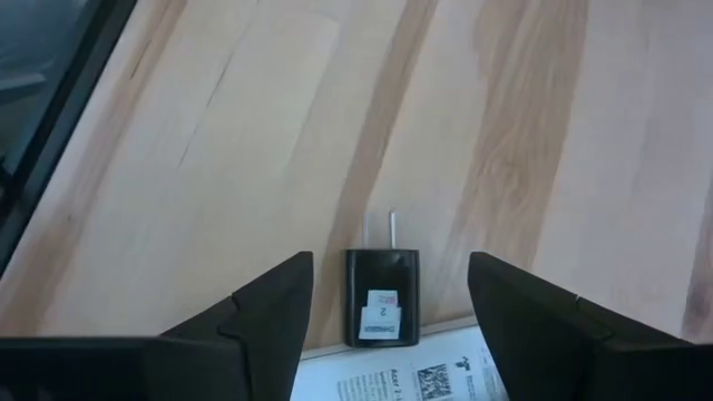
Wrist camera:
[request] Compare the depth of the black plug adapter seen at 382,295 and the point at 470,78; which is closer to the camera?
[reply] The black plug adapter seen at 382,295.
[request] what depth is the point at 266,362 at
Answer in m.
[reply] About 0.068 m.
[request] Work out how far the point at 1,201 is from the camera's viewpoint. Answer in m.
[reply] About 0.160 m.
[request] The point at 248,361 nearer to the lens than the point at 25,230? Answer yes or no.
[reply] Yes.
